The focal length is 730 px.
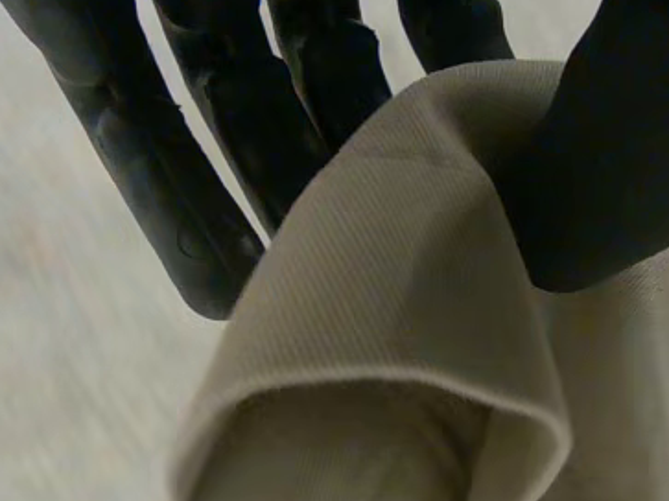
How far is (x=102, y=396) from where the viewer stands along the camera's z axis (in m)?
0.679

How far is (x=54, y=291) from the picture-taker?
2.232 feet

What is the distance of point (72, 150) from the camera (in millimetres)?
697

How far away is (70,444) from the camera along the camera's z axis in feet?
2.196

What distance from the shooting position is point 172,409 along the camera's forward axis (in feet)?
2.263

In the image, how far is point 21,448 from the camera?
0.661 metres

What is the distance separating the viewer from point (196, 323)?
27.65 inches

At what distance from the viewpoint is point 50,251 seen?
684 millimetres
